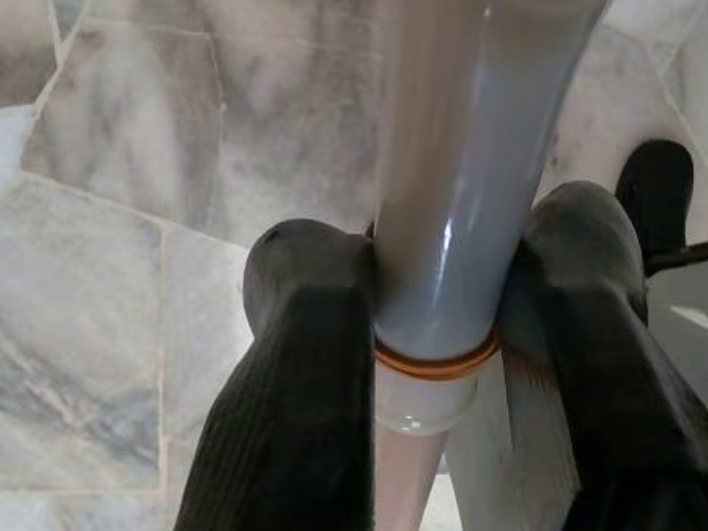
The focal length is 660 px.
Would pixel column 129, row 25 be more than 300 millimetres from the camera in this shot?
yes
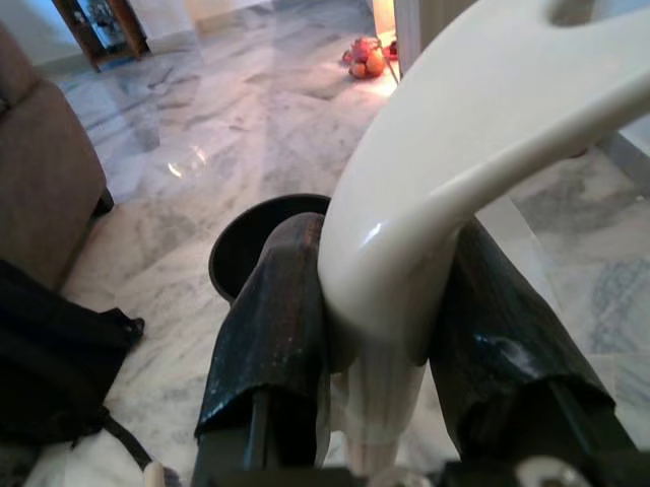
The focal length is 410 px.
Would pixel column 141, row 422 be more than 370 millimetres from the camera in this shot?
yes
